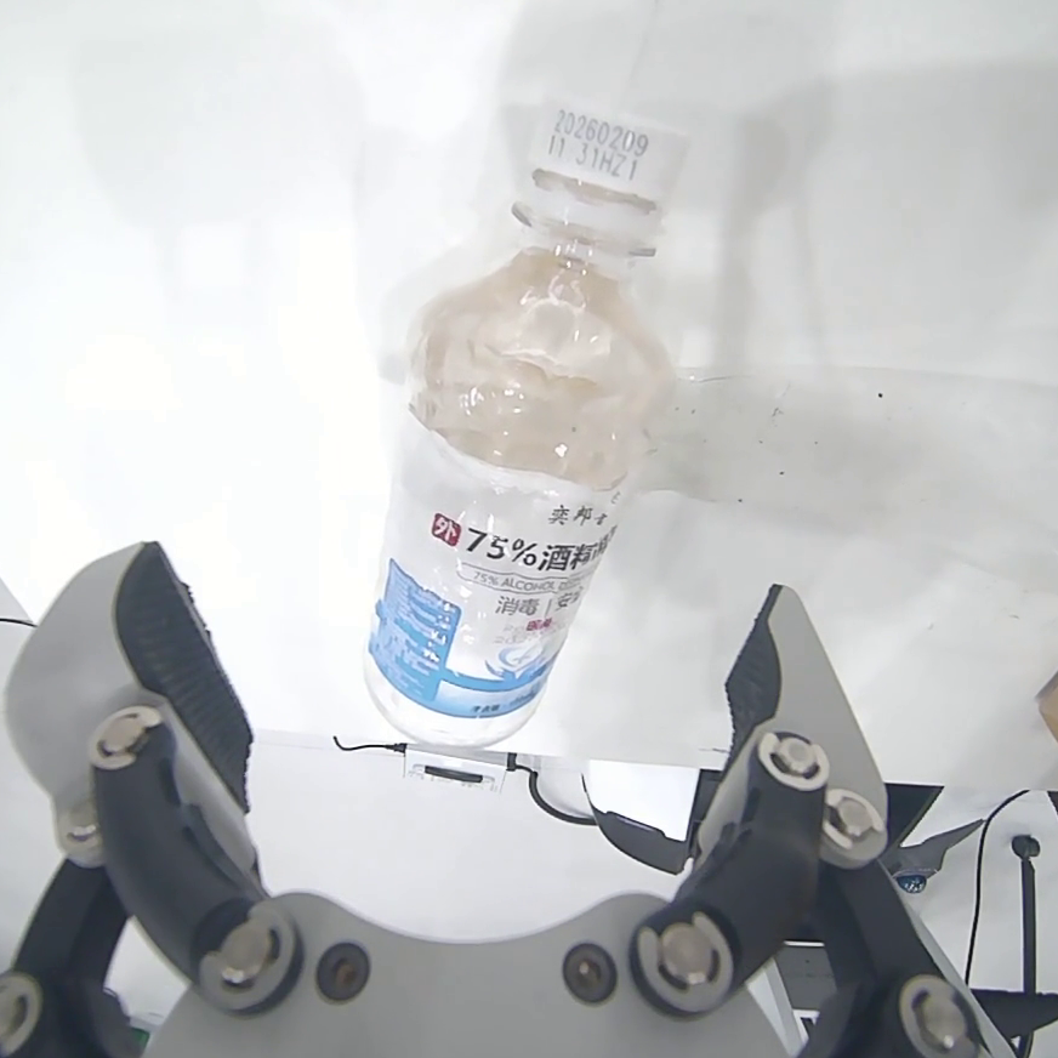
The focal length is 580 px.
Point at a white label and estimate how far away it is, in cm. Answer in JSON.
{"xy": [490, 556], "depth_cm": 14.1}
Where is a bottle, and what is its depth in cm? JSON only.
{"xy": [539, 386], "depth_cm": 12.6}
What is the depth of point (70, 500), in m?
0.232
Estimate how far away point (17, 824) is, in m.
2.072
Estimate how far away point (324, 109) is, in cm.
13.6
